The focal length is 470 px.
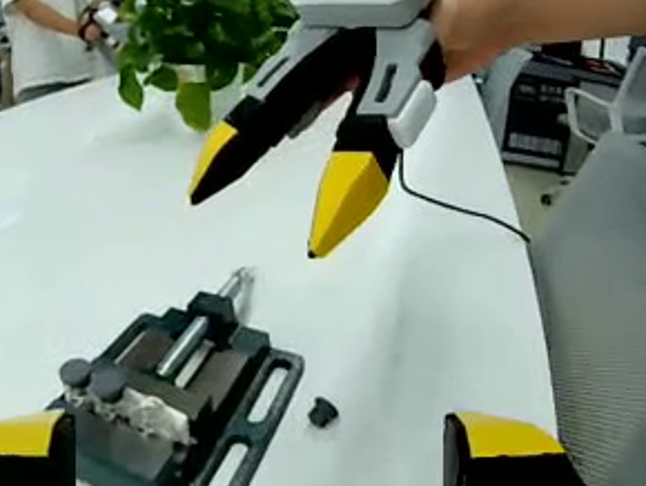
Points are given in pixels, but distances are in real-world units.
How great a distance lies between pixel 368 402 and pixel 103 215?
38.3cm

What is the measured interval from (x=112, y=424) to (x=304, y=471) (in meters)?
0.109

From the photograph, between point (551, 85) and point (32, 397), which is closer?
point (32, 397)

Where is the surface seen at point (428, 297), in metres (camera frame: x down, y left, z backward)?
(0.048, -0.094, -0.410)

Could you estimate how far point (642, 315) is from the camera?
291 mm

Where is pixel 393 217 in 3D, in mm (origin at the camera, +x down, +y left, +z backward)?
(-29, -82, -547)

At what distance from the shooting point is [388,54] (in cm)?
22.1

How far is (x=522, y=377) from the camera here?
32.3 centimetres

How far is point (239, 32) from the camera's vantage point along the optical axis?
0.714 m

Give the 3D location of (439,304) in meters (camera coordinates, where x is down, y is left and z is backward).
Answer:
(0.053, -0.103, -0.401)

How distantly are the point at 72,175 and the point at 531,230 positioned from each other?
2060 millimetres

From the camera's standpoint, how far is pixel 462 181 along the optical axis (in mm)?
664

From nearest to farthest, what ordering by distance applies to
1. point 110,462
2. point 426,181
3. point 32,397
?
point 110,462
point 32,397
point 426,181

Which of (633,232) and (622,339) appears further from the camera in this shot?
(633,232)

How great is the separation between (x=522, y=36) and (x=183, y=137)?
65.3 cm

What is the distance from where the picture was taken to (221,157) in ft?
0.771

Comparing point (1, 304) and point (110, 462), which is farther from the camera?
point (1, 304)

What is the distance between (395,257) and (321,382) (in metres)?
0.190

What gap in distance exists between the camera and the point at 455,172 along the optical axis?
2.289 feet

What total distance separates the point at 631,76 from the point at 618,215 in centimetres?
207.9

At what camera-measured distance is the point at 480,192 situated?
63.6 centimetres

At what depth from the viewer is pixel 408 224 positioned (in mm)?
536

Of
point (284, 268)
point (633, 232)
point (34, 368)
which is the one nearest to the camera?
point (34, 368)
